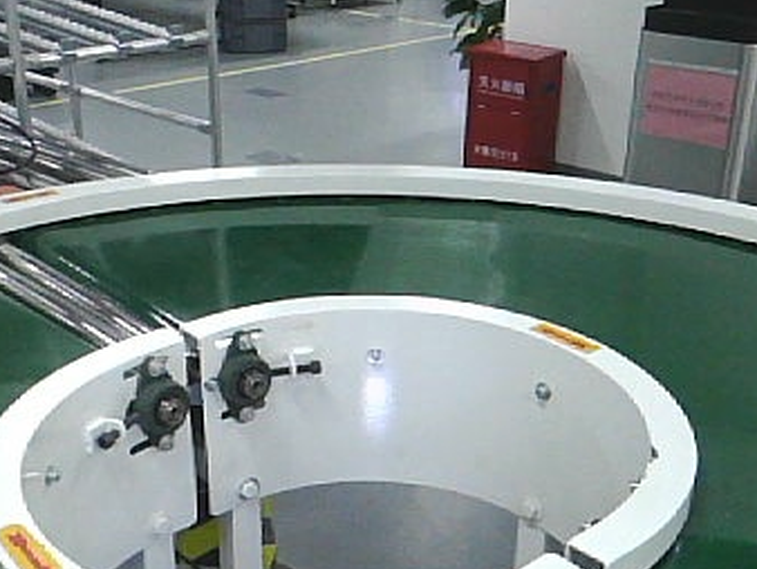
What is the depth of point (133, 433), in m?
1.129
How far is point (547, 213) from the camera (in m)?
1.669
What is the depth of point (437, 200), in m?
1.697
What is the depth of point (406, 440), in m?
1.304
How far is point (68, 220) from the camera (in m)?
1.610
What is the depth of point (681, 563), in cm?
88.3
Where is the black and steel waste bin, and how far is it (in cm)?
(711, 81), 318.2 cm
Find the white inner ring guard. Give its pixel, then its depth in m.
(549, 426), 1.191 m
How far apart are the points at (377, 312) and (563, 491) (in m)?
0.286
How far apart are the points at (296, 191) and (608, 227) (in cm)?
47.6
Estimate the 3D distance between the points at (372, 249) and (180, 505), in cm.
48.2
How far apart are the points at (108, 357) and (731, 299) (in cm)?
77.6
